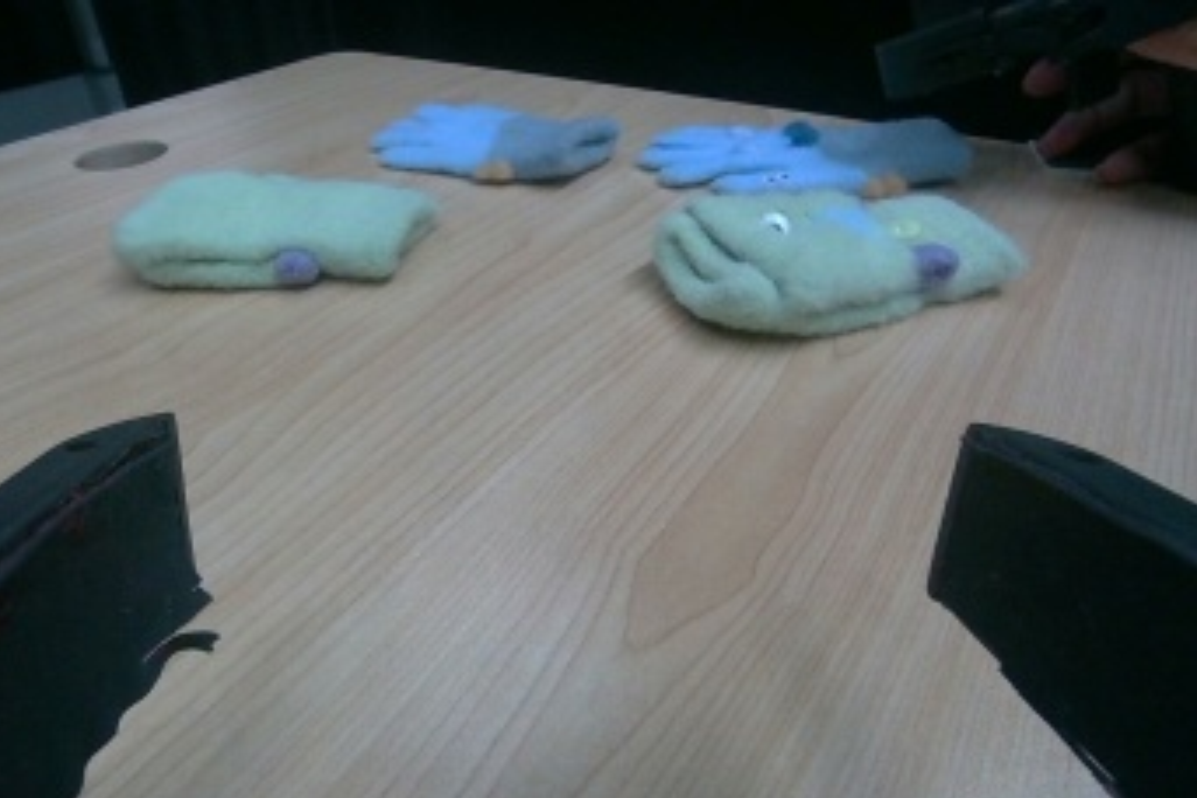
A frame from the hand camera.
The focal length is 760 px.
Which direction should a lid resting on the green face mitten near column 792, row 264 be shifted in the image to cover the blue face glove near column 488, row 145 instead, right or left? -> left
Would a camera move just long enough to touch the green face mitten be too short to touch the blue face glove? -> yes
To start with the rightmost of the two items in the image, which should the arm pick up, the blue face glove or the green face mitten? -> the green face mitten
